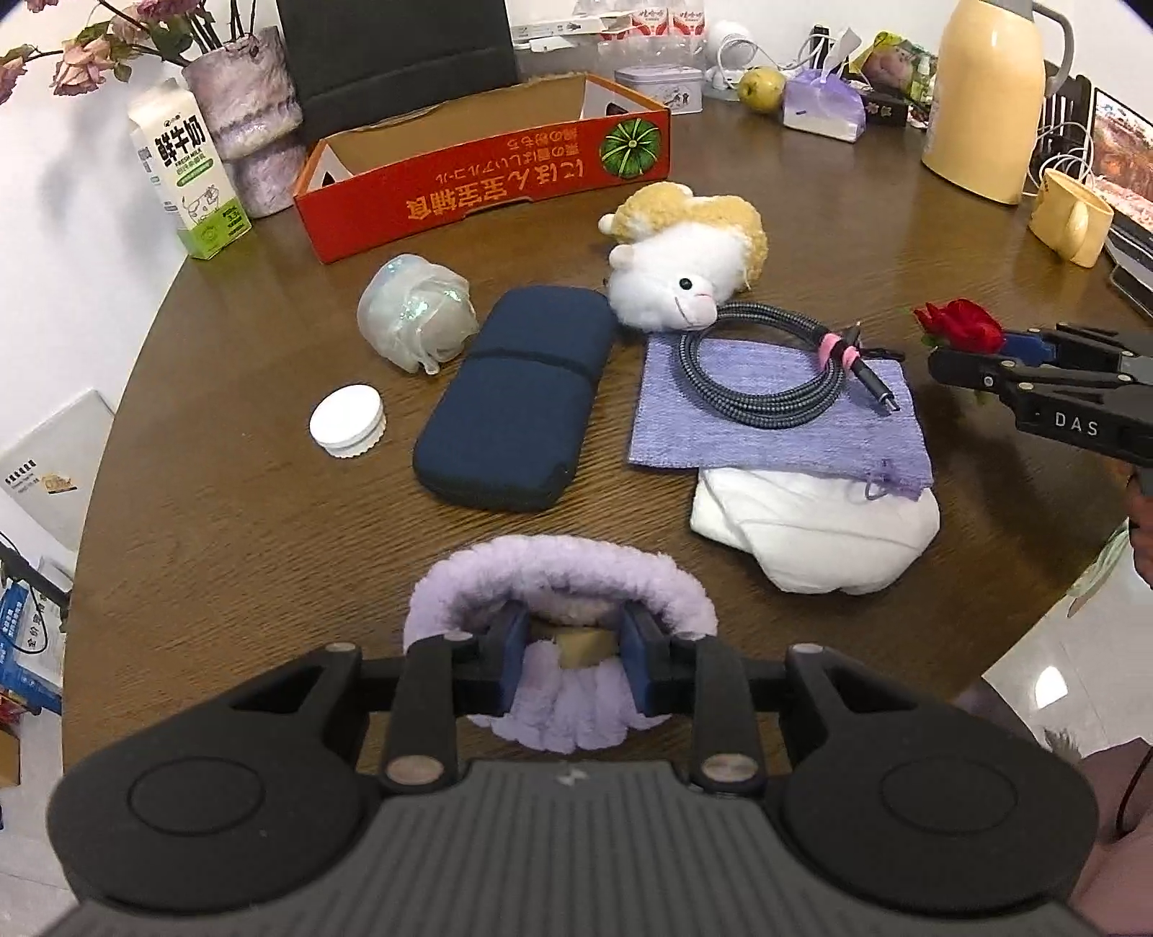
In the actual world, the white lid at pixel (346, 421) is how far from the red cardboard box at pixel (370, 187) in cm? Leave out the unit.
24
Which is nearest the camera out of the white cloth at pixel (814, 535) and the white lid at pixel (346, 421)?
white cloth
i need the depth for the red cardboard box at pixel (370, 187)
(Unit: cm) Leave out the unit.
37
